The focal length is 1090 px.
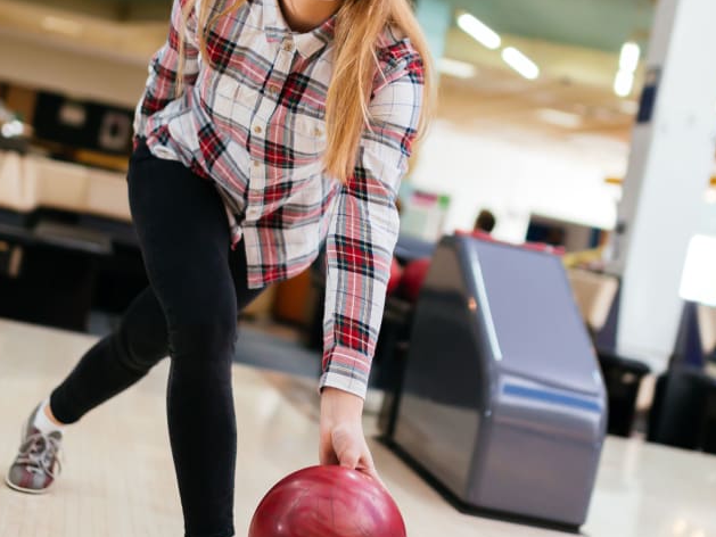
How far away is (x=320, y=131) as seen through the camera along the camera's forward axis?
1734mm

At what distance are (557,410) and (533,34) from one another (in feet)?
36.4

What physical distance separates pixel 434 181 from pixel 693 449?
2034 cm

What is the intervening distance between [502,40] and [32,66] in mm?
11952

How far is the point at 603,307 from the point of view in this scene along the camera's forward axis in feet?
20.0

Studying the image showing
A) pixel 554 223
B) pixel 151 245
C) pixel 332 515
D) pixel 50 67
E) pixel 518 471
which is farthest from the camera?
pixel 554 223

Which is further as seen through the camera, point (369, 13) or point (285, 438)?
point (285, 438)

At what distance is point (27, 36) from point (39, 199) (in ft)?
51.2

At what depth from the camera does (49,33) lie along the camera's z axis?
2119 cm

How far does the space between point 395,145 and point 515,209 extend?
25.7 meters

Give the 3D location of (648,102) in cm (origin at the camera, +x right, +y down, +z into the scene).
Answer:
(167, -96, 625)

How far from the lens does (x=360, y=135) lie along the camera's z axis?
1.63 metres

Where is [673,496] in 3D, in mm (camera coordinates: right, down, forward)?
(1198, 865, 4195)

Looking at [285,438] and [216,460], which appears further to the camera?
[285,438]

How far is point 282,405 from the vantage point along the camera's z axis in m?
4.34

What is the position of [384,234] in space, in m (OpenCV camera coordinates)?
(0.04, -0.05, 1.66)

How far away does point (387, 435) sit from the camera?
4.24 meters

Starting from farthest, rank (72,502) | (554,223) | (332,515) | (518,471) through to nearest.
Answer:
(554,223) > (518,471) > (72,502) > (332,515)

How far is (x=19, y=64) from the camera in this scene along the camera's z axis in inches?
879

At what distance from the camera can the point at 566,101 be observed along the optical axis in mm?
16512

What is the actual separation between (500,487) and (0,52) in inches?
834

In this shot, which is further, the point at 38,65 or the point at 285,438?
the point at 38,65

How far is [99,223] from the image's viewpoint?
7516 millimetres
